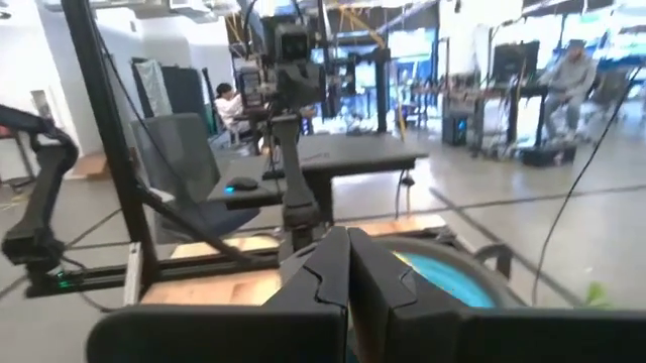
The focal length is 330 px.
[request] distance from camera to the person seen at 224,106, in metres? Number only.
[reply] 4.31
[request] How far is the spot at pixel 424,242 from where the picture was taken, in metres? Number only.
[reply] 0.37
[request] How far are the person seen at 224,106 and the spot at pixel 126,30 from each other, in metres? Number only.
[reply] 2.26
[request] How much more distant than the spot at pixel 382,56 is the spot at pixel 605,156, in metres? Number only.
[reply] 2.79
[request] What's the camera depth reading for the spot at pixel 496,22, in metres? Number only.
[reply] 4.88
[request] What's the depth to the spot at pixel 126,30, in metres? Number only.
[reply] 4.97
